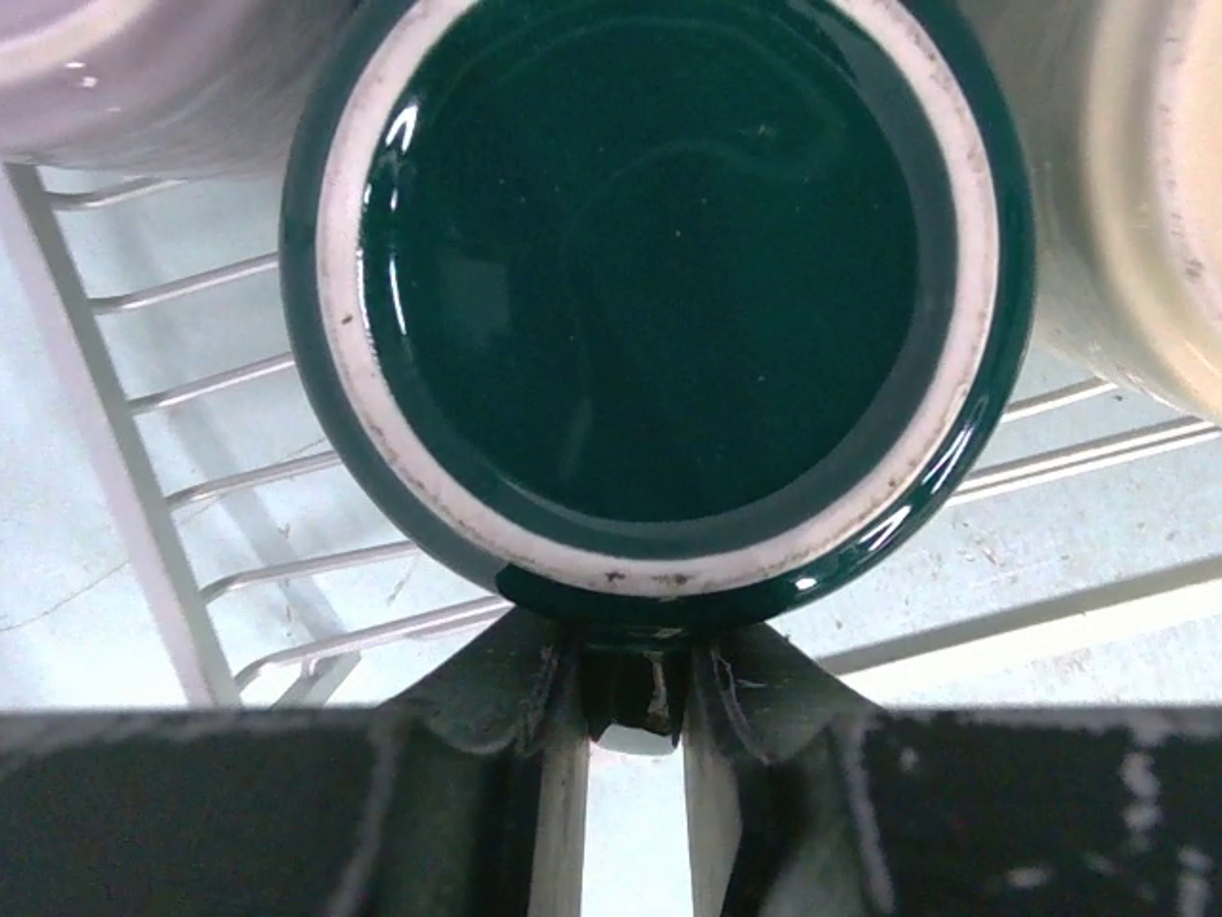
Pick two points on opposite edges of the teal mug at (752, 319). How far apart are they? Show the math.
Actual size ~ 7.7 cm
Edges: (289, 319), (1028, 319)
Size in pixels = 1028 - 289 = 739 px
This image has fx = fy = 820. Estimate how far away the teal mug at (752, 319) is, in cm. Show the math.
Depth = focal length * actual size / size in pixels = 820 * 7.7 / 739 = 8.5 cm
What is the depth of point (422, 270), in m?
0.085
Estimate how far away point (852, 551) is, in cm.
8.8
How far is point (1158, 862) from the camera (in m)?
0.030
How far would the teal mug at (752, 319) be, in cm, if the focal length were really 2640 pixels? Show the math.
Depth = focal length * actual size / size in pixels = 2640 * 7.7 / 739 = 27.5 cm
